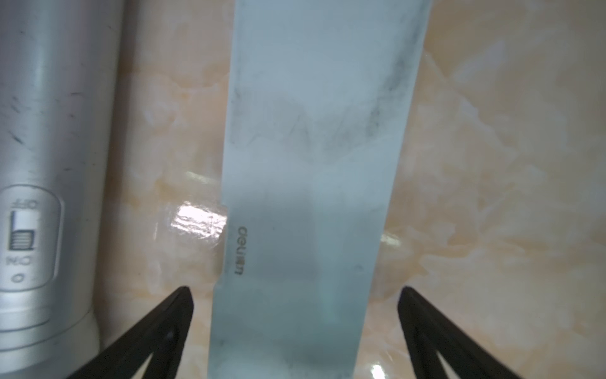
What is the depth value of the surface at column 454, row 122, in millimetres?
96mm
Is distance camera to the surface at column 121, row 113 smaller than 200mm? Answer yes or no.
yes
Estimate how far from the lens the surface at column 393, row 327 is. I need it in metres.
0.114m
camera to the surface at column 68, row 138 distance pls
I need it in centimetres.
7.7cm
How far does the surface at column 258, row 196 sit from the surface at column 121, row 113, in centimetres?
7.7cm
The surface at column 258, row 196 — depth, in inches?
3.3in
